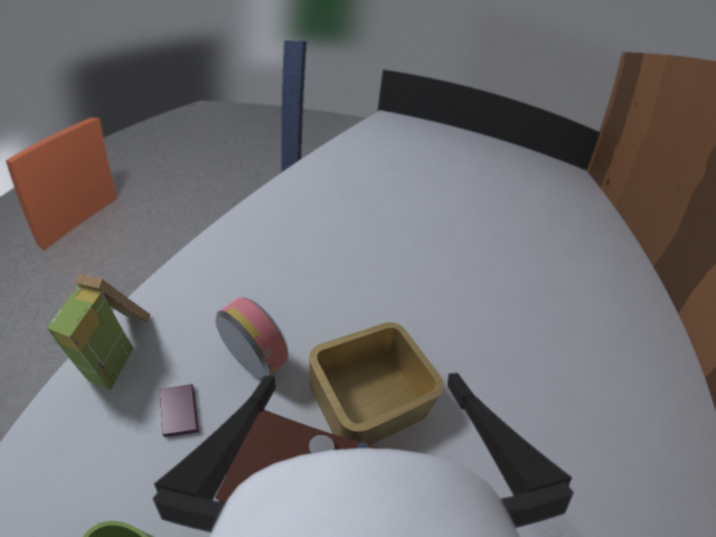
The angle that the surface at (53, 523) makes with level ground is 0 degrees.
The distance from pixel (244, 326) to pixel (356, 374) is 5.4 inches.
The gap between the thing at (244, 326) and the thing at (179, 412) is 2.3 inches.
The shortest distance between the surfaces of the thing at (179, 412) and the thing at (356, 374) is 5.0 inches.
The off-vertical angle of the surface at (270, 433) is 90 degrees.
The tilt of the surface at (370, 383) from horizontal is 0 degrees.
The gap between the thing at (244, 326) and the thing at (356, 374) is 0.9 inches.
